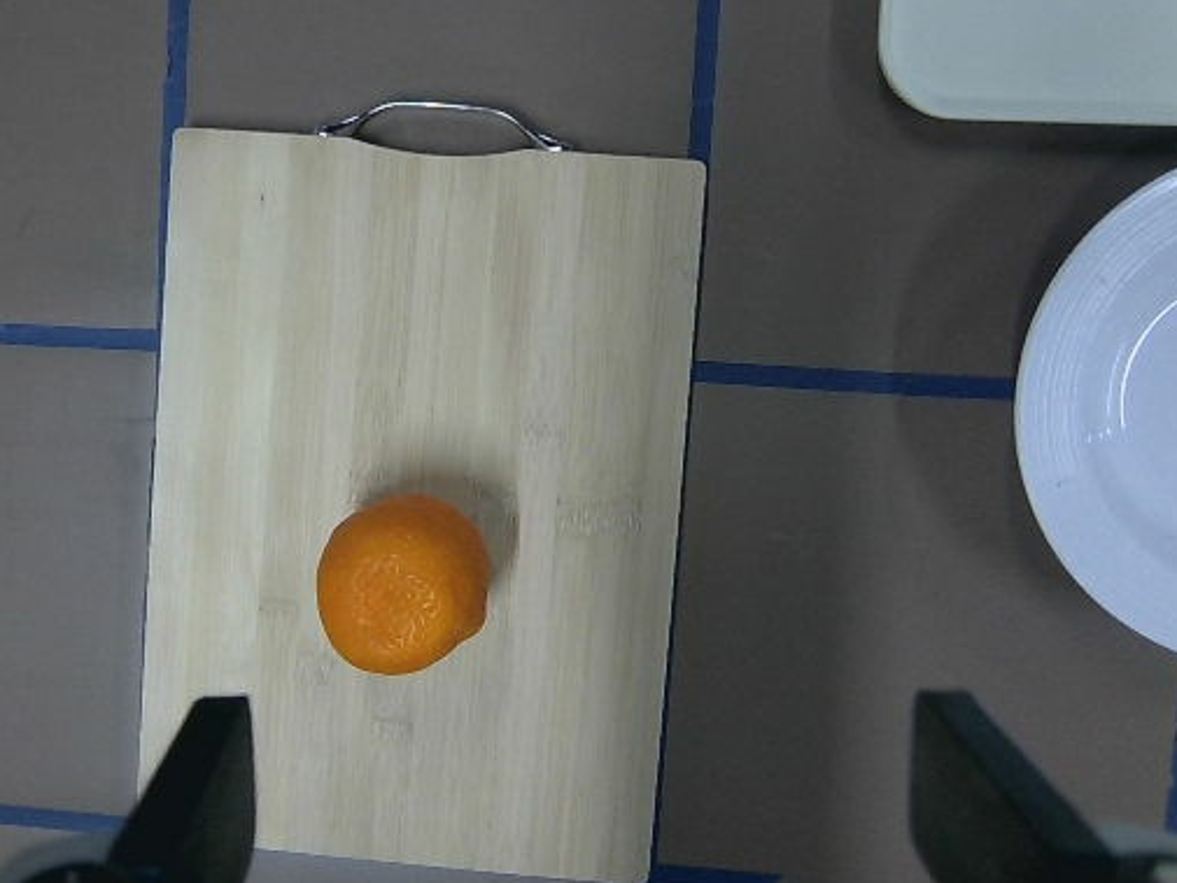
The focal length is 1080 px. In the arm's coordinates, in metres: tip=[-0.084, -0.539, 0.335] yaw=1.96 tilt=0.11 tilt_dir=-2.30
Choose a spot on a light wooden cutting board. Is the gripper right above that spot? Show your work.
Light wooden cutting board: pixel (464, 329)
Spot straight below the gripper: (558, 449)
Error right in the image ≈ -0.041 m
Error up in the image ≈ 0.056 m
Image right, in the arm's axes = (cos(yaw), sin(yaw)) = (cos(1.96), sin(1.96)) = (-0.379, 0.925)
Image up, in the arm's axes = (-sin(yaw), cos(yaw)) = (-0.925, -0.379)
Move = error right · image right + error up · image up = -0.041 · (-0.379, 0.925) + 0.056 · (-0.925, -0.379) = (-0.036, -0.059) m
Target = tip + move = (-0.084, -0.539) + (-0.036, -0.059) = (-0.120, -0.598) m
Distance to move = √((-0.036)² + (-0.059)²) = 0.069 m
Lined up (within 0.02 m)? 0.069 ≥ 0.02, so no
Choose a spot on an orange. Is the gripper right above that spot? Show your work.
Orange: pixel (402, 569)
Spot straight below the gripper: (558, 449)
Error right in the image ≈ -0.062 m
Error up in the image ≈ -0.038 m
Image right, in the arm's axes = (cos(yaw), sin(yaw)) = (cos(1.96), sin(1.96)) = (-0.379, 0.925)
Image up, in the arm's axes = (-sin(yaw), cos(yaw)) = (-0.925, -0.379)
Move = error right · image right + error up · image up = -0.062 · (-0.379, 0.925) + (-0.038) · (-0.925, -0.379) = (0.059, -0.043) m
Target = tip + move = (-0.084, -0.539) + (0.059, -0.043) = (-0.025, -0.582) m
Distance to move = √(0.059² + (-0.043)²) = 0.073 m
Lined up (within 0.02 m)? 0.073 ≥ 0.02, so no
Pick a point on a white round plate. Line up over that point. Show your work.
White round plate: pixel (1122, 387)
Spot straight below the gripper: (558, 449)
Error right in the image ≈ 0.247 m
Error up in the image ≈ 0.024 m
Image right, in the arm's axes = (cos(yaw), sin(yaw)) = (cos(1.96), sin(1.96)) = (-0.379, 0.925)
Image up, in the arm's axes = (-sin(yaw), cos(yaw)) = (-0.925, -0.379)
Move = error right · image right + error up · image up = 0.247 · (-0.379, 0.925) + 0.024 · (-0.925, -0.379) = (-0.116, 0.219) m
Target = tip + move = (-0.084, -0.539) + (-0.116, 0.219) = (-0.200, -0.320) m
Distance to move = √((-0.116)² + 0.219²) = 0.248 m
Already lined up (within 0.02 m)? 0.248 ≥ 0.02, so no
